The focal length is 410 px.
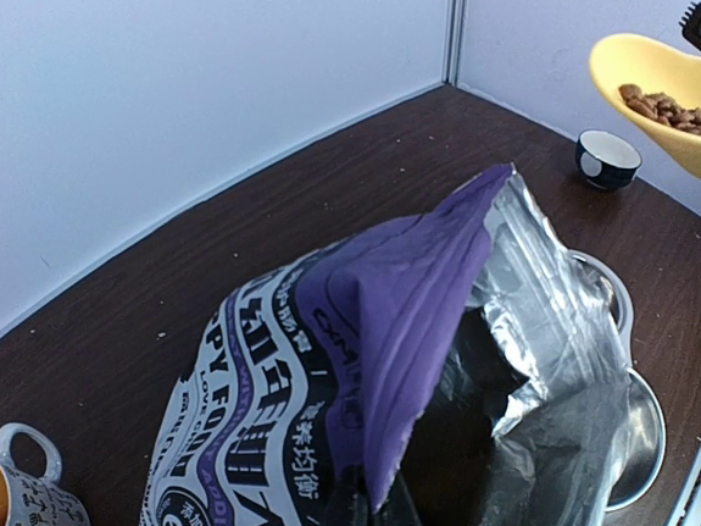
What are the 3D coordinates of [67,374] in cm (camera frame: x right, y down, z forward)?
(-33.6, 12.9, 39.5)

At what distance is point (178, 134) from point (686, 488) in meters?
0.76

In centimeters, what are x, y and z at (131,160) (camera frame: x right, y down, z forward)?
(-30.3, -14.2, 49.9)

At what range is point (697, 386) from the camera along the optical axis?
342mm

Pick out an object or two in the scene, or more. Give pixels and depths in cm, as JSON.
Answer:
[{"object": "bag", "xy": [282, 369], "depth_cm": 13.1}]

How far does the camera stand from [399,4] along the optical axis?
66.1cm

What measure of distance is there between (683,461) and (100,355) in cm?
65.4

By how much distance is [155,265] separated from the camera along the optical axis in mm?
504

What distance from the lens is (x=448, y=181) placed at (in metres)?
0.59

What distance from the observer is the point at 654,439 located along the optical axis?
26.4 centimetres

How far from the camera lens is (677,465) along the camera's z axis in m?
0.29

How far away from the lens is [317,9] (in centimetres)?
56.4

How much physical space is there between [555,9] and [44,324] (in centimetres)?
98.6

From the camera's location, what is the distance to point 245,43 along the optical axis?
1.717 ft

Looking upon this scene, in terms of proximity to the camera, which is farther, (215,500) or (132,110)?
(132,110)

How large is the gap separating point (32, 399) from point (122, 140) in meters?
0.35

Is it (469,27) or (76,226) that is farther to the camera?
(469,27)
